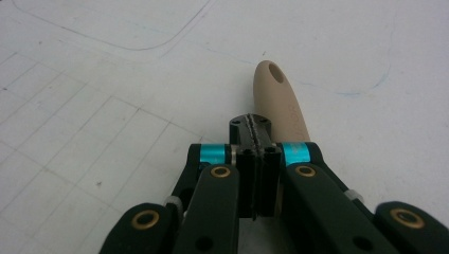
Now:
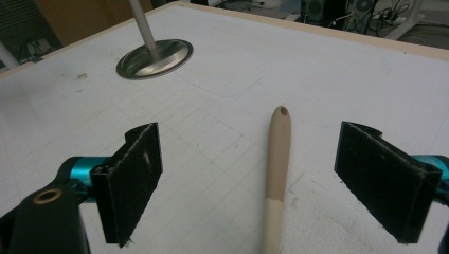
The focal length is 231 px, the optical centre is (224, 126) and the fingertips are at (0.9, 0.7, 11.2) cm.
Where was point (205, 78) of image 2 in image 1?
[90, 12]
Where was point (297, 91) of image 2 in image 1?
[278, 28]
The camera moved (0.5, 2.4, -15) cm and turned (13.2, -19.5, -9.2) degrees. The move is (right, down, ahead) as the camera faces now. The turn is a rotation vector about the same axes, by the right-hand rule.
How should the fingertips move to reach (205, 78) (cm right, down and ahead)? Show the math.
Same point in image 1: (90, 12)
Lens distortion: small
Without the rotation = (90, 12) rotated by (-13.2, 19.5, 9.2) degrees = (199, 70)
Shift in y = 70 − 78 = -8 px, too small to triangulate
Depth ≈ 35.7 cm
Right of the camera = (x − centre x) × depth / focal length = (205 − 224) × 35.7 / 231 = -2.9 cm
Down from the camera = (y − centre y) × depth / focal length = (78 − 126) × 35.7 / 231 = -7.4 cm
From the fingertips = (right, down, depth) − fingertips = (-2.9, -7.4, 35.7) − (0.9, 0.7, 11.2) = (-3.8, -8.1, 24.5) cm
Between the fingers? no
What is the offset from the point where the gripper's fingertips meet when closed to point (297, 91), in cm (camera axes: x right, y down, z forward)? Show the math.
Same point in image 1: (278, 28)
Lens distortion: small
Without the rotation = (278, 28) rotated by (-13.2, 19.5, 9.2) degrees = (378, 93)
Shift in x = 378 − 297 = 81 px
Pixels from centre = 378 − 224 = 154 px
Depth = (focal length × move right − pixels from centre × move ahead) / shift = (231 × 0.5 − 154 × (-15)) / 81 = (115.5 − (-2310)) / 81 = 2425.5 / 81 = 29.9 cm
Right of the camera = (x − centre x) × depth / focal length = (297 − 224) × 29.9 / 231 = 9.4 cm
Down from the camera = (y − centre y) × depth / focal length = (91 − 126) × 29.9 / 231 = -4.5 cm
From the fingertips = (right, down, depth) − fingertips = (9.4, -4.5, 29.9) − (0.9, 0.7, 11.2) = (8.5, -5.2, 18.7) cm
Between the fingers? no
